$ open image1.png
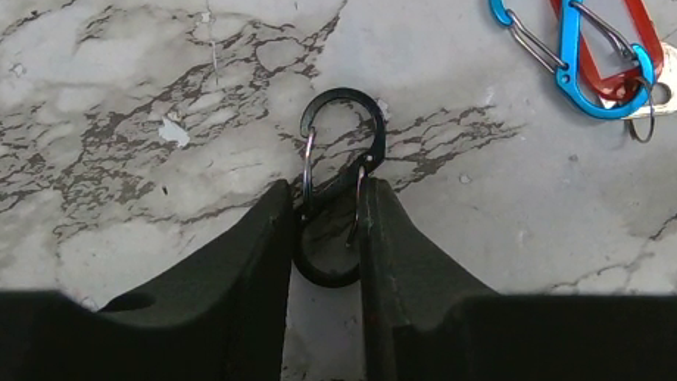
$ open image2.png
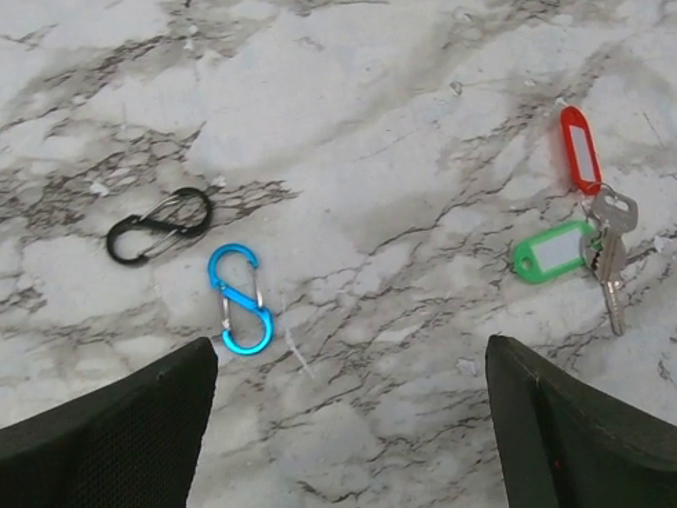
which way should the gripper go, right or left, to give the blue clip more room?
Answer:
right
